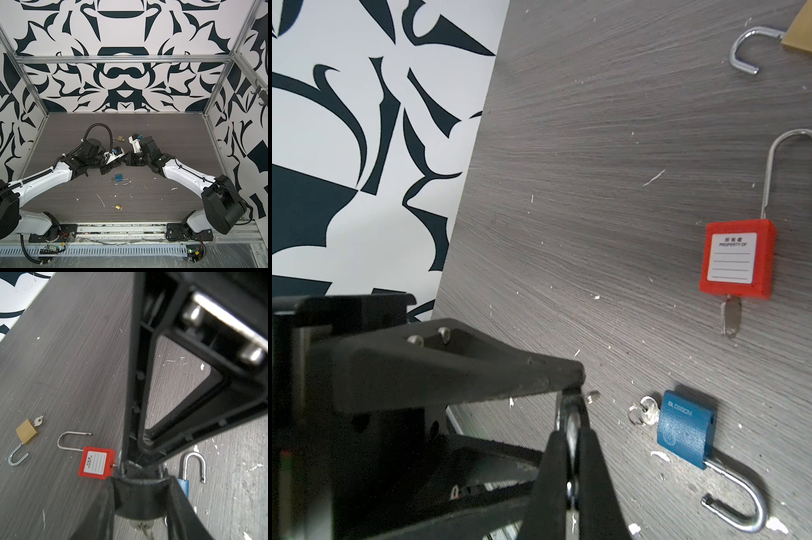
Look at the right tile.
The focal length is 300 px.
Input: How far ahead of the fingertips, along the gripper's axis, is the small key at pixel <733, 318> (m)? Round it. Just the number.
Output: 0.11
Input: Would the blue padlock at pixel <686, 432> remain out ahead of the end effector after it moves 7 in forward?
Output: Nope.
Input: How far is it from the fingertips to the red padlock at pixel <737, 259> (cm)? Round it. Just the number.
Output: 16
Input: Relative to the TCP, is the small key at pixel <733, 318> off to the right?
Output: Yep.
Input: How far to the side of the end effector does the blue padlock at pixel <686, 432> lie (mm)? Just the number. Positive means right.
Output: 79
